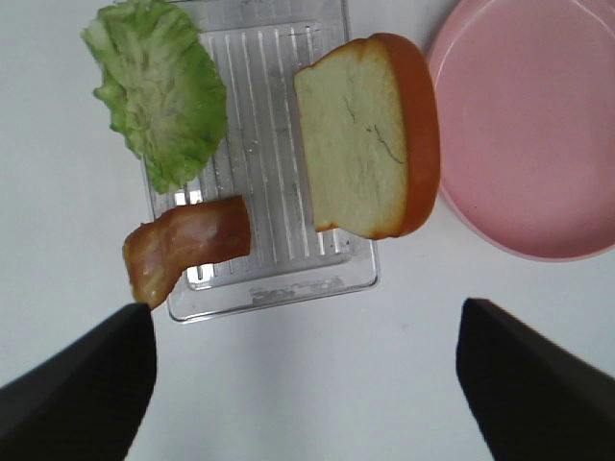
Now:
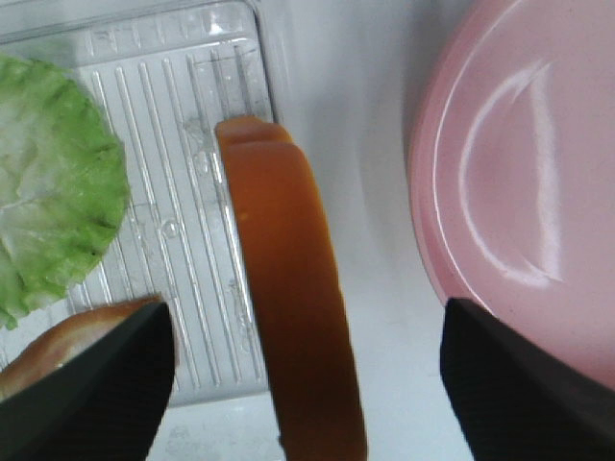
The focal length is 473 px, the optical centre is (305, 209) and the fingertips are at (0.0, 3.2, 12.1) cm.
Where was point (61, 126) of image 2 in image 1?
[189, 69]
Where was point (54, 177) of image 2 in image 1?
[182, 103]
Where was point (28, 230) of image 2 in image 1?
[166, 136]
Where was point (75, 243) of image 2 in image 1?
[190, 151]
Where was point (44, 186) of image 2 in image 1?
[176, 108]
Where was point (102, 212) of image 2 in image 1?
[208, 132]
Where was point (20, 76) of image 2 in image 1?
[181, 27]
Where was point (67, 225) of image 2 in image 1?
[188, 137]
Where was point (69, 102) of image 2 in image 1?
[195, 53]
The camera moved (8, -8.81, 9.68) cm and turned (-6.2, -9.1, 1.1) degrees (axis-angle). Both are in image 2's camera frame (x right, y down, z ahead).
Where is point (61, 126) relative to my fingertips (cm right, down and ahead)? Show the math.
Same point in image 1: (189, 69)
Lens distortion: small
Without the rotation = (189, 69) rotated by (6.2, 9.1, -1.1) degrees = (260, 17)
Parallax in x = 260 - 61 = 199 px
Pixels from centre = 260 - 305 = -45 px
Depth = (focal length * move right - pixels from centre * move ahead) / parallax = (473 * 8 - (-45) * 9.68) / 199 = (3784 - (-435.6)) / 199 = 4219.6 / 199 = 21.2 cm
Right of the camera = (x - centre x) * depth / focal length = (61 - 305) * 21.2 / 473 = -10.9 cm
Down from the camera = (y - centre y) * depth / focal length = (126 - 209) * 21.2 / 473 = -3.7 cm
From the fingertips = (right, down, depth) - fingertips = (-10.9, -3.7, 21.2) - (0.0, 3.2, 12.1) = (-10.9, -6.9, 9.1) cm
If I closed now, would that point be between the fingertips? no
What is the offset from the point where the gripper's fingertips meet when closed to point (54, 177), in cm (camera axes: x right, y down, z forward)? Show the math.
Same point in image 1: (182, 103)
Lens distortion: small
Without the rotation = (182, 103) rotated by (6.2, 9.1, -1.1) degrees = (255, 53)
Parallax in x = 255 - 54 = 201 px
Pixels from centre = 255 - 305 = -50 px
Depth = (focal length * move right - pixels from centre * move ahead) / parallax = (473 * 8 - (-50) * 9.68) / 201 = (3784 - (-484)) / 201 = 4268 / 201 = 21.2 cm
Right of the camera ≈ -11.1 cm
Down from the camera ≈ -1.4 cm
From the fingertips = (right, down, depth) - fingertips = (-11.1, -1.4, 21.2) - (0.0, 3.2, 12.1) = (-11.1, -4.6, 9.1) cm
If I closed now, would that point be between the fingertips? no
